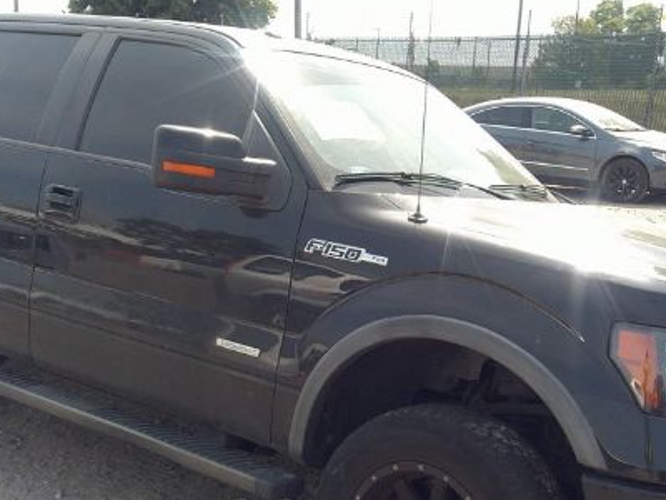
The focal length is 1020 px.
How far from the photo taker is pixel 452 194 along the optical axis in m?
3.64

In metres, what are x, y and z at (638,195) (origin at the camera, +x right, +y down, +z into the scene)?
(4.12, -0.72, 13.88)

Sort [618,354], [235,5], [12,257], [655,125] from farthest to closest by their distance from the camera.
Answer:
1. [235,5]
2. [655,125]
3. [12,257]
4. [618,354]

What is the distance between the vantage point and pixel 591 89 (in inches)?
923

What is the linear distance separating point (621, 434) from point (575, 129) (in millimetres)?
11942

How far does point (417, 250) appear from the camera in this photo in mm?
3102

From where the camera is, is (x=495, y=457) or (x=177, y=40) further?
(x=177, y=40)

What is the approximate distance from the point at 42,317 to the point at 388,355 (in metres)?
1.50

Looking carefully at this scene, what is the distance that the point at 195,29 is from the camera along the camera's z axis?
3.98 metres

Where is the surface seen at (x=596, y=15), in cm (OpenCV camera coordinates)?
(1949, -1718, 7703)

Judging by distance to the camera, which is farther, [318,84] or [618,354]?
[318,84]

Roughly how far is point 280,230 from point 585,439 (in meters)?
1.21

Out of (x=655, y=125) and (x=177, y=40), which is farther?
(x=655, y=125)

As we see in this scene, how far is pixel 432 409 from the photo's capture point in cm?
304

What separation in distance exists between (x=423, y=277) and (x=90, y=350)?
146 centimetres

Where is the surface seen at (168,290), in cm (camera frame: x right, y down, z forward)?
(-58, 14, 359)

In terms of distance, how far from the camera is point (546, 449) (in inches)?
125

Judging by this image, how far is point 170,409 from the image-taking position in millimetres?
3676

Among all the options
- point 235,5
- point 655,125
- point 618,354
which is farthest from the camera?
point 235,5

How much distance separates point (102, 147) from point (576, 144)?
1109cm

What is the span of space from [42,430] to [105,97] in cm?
180

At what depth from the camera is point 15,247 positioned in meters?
4.08

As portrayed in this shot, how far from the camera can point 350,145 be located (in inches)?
145
